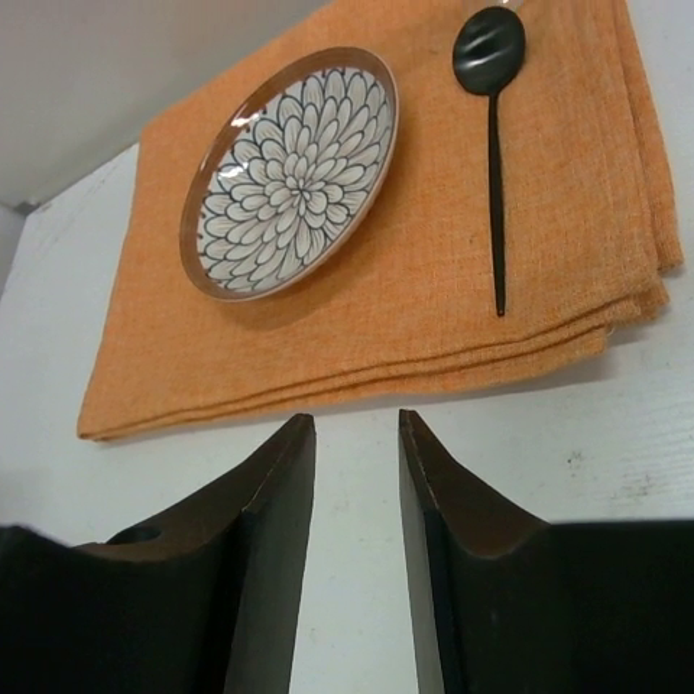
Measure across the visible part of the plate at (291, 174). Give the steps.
Real span ≈ 19.8 cm
Edges: (219, 299), (364, 50)
Span in pixels = √((364 − 219)² + (299 − 50)²) = 288 px
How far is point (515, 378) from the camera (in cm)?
27.6
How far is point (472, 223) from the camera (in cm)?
32.9
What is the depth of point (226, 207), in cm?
46.2
